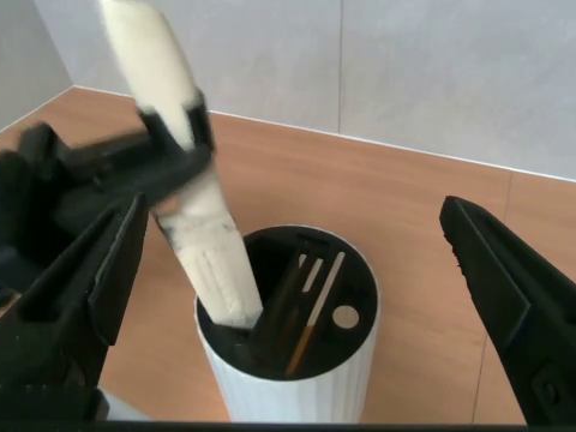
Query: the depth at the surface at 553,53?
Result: 51.6 centimeters.
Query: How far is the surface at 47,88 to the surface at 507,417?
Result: 113.0 centimeters.
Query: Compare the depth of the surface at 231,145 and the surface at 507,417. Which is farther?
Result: The surface at 231,145.
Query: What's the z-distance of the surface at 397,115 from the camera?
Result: 67.5 centimeters.
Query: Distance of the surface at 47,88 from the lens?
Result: 94.8 centimeters.
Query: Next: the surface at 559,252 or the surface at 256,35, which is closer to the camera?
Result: The surface at 559,252.
